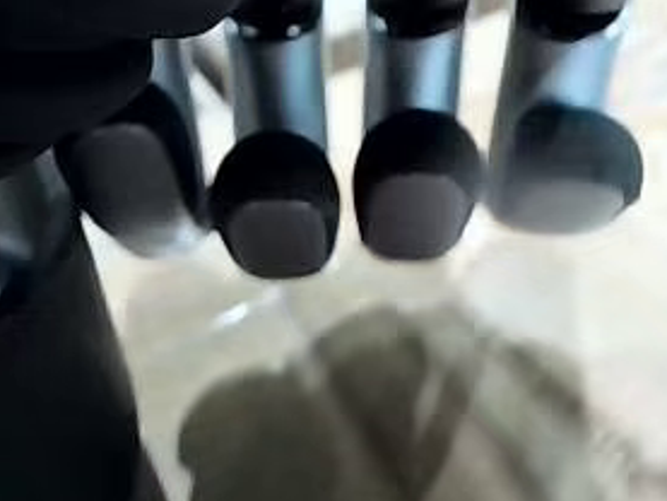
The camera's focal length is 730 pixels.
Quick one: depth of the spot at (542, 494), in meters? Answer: Close to 0.113 meters.
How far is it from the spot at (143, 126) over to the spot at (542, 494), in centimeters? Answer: ~7.9 centimeters
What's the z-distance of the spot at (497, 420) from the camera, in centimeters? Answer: The depth is 12.4 centimeters.
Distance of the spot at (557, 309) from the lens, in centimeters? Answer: I'd say 14.3 centimeters.
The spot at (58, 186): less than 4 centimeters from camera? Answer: no
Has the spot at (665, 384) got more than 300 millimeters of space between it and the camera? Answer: no
